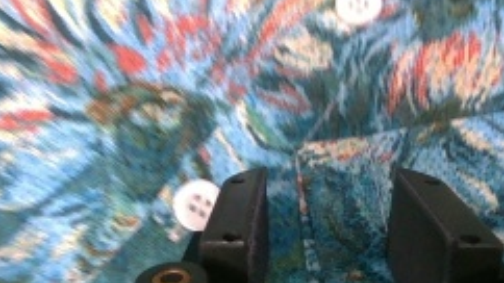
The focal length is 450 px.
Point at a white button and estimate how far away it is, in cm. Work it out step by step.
Location: (194, 207)
Opposite edges: (183, 225), (202, 179)
Size in pixels = sqrt((202 - 183)**2 + (225 - 179)**2) = 50 px
Actual size ~ 1.2 cm
Depth = focal length * actual size / size in pixels = 450 * 1.2 / 50 = 10.8 cm
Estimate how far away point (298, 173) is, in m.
0.115
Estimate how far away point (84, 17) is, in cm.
12.6
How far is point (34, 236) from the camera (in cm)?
11.4
